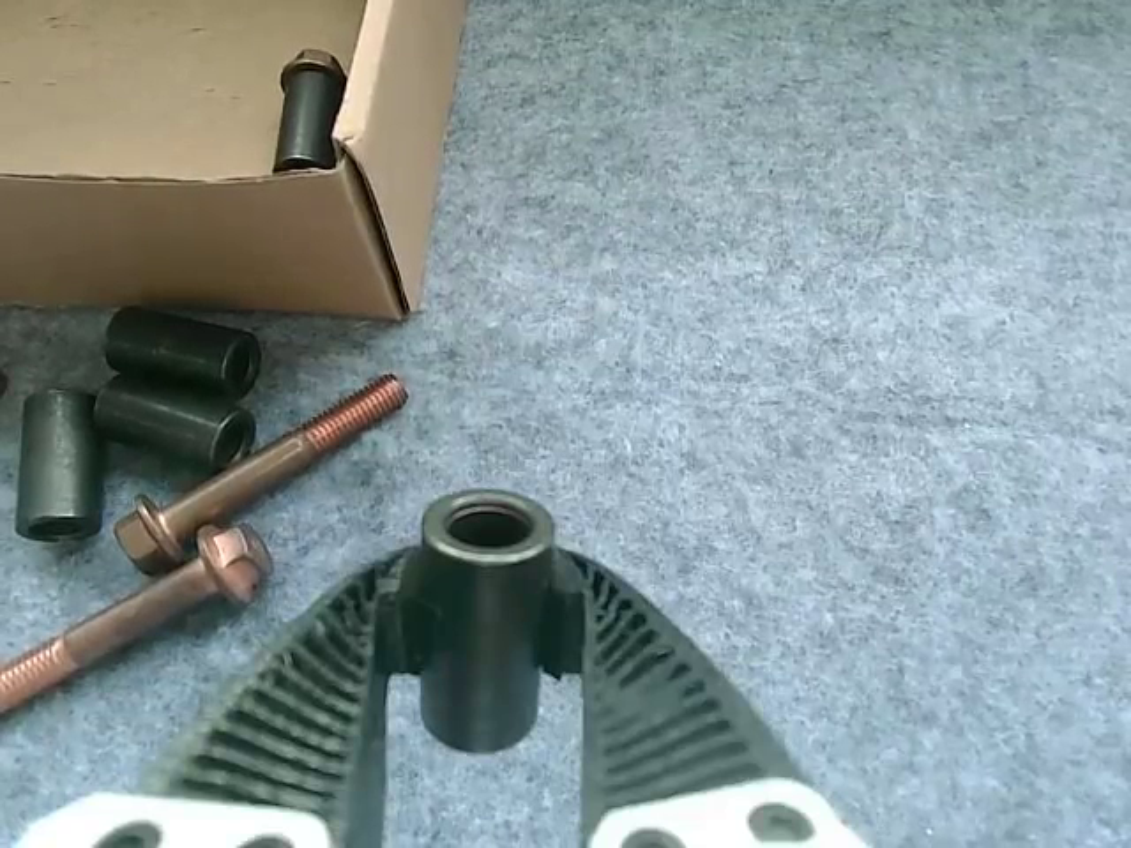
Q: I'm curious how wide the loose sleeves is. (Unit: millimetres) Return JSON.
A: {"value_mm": 16}
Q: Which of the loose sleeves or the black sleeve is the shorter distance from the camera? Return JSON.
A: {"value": "black sleeve"}
